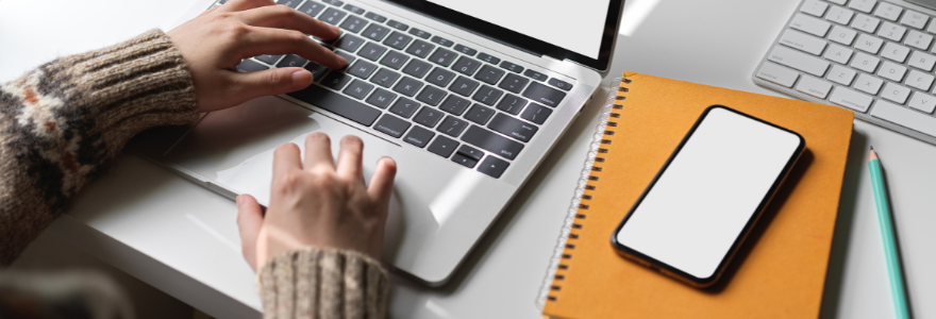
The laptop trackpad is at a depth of 22.7 in.
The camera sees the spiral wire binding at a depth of 20.9 in.
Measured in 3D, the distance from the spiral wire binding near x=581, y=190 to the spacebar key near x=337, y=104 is 7.5 in.
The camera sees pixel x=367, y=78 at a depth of 24.0 in.
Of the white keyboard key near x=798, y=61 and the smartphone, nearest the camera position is the smartphone.
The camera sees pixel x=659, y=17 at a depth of 26.7 in.
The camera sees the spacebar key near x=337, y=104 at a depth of 23.4 in.
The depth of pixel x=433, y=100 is 23.2 in.
